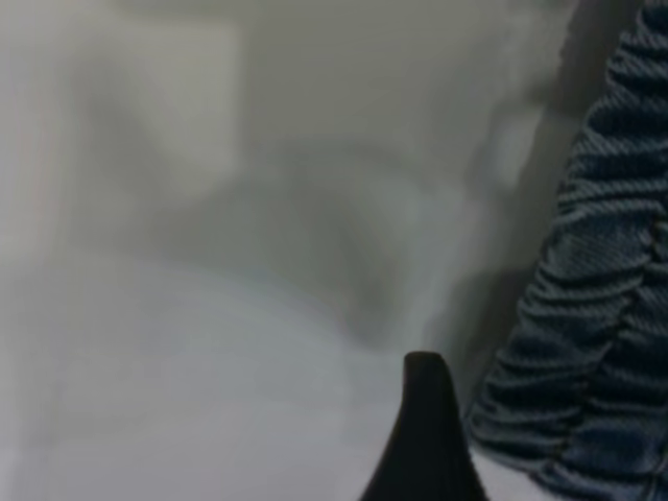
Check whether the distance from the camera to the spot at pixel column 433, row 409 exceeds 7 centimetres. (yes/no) yes
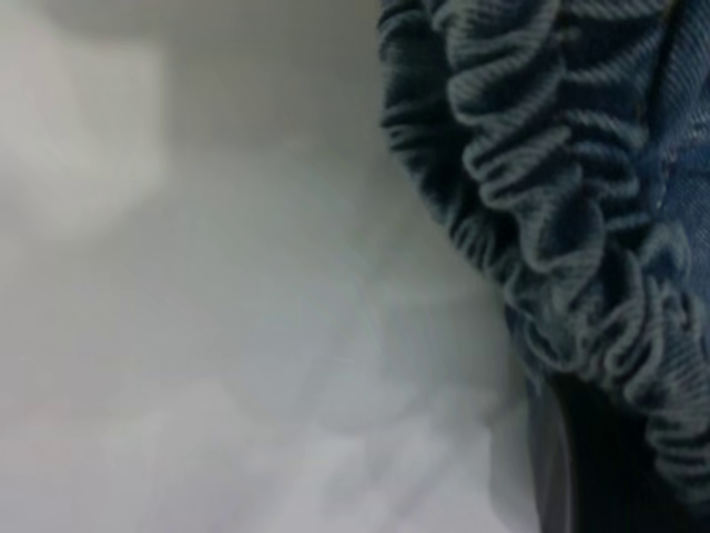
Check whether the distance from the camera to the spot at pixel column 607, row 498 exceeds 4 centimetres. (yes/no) yes
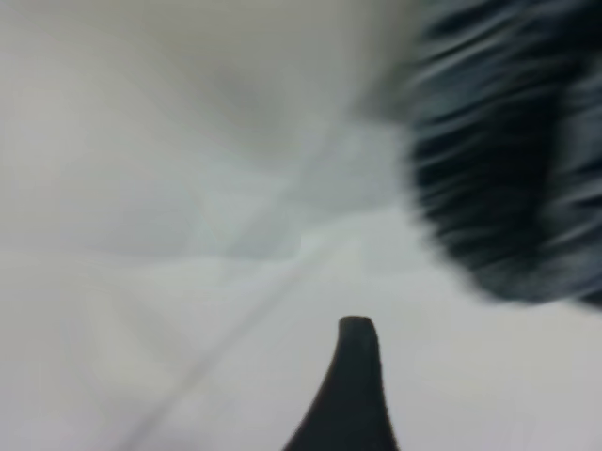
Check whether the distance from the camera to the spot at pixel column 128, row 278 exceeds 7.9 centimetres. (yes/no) yes
